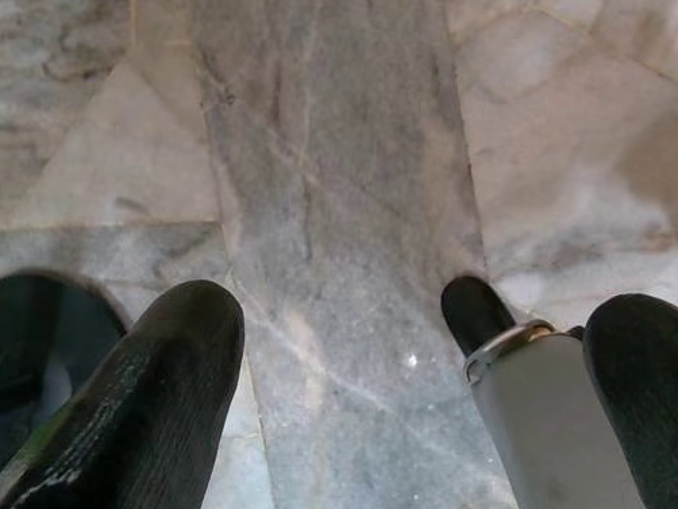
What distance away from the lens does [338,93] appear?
0.667 m

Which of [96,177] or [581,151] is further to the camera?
[96,177]

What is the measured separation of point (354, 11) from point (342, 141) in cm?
15.2

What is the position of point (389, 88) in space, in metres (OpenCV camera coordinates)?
(0.061, -0.196, 0.654)

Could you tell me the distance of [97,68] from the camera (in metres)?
0.738

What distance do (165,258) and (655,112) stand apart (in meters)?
0.614

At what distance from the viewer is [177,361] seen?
76mm

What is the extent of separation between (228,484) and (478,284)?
40.6cm

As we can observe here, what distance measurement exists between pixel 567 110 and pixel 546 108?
0.96 inches

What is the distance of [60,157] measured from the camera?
2.478 ft

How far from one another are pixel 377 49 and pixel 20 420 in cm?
65.9

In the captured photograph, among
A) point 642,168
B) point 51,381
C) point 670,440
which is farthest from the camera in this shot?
point 51,381

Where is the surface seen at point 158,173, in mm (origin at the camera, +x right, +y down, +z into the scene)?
(-227, -102, 721)

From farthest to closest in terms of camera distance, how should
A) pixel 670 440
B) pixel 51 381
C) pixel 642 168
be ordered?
pixel 51 381 → pixel 642 168 → pixel 670 440

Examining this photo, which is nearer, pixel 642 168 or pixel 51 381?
pixel 642 168

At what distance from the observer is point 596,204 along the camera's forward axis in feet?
2.009

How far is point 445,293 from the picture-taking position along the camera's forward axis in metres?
0.643

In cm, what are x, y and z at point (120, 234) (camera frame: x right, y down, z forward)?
(-28.1, -2.5, 73.7)

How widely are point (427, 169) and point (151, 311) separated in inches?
23.02

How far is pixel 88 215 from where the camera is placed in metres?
0.747

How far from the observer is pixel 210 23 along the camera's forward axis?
700 mm

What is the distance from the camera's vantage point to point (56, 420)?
64 mm
